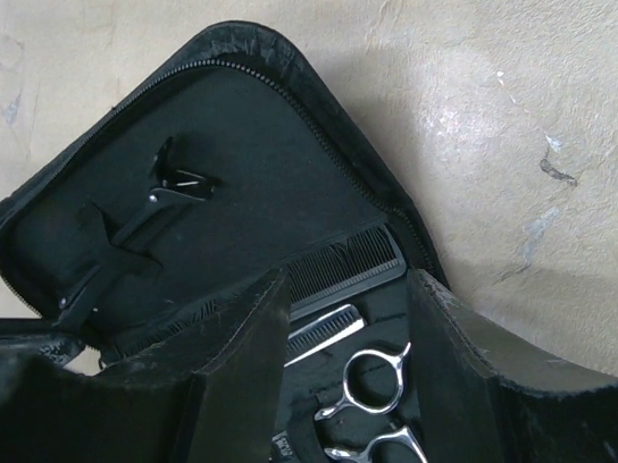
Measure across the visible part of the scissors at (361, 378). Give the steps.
Actual span ≈ 2.3 cm
Opposite edges: (359, 351), (365, 412)
Apparent span = √((365 − 359)² + (412 − 351)²) = 61 px
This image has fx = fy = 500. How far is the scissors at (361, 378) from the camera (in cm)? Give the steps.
Depth = focal length × actual span / apparent span = 500 × 2.3 / 61 = 18.9 cm
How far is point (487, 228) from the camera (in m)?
0.17
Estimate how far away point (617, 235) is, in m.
0.14
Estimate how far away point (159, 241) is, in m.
0.22
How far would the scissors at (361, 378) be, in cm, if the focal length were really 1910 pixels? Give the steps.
Depth = focal length × actual span / apparent span = 1910 × 2.3 / 61 = 72.0 cm
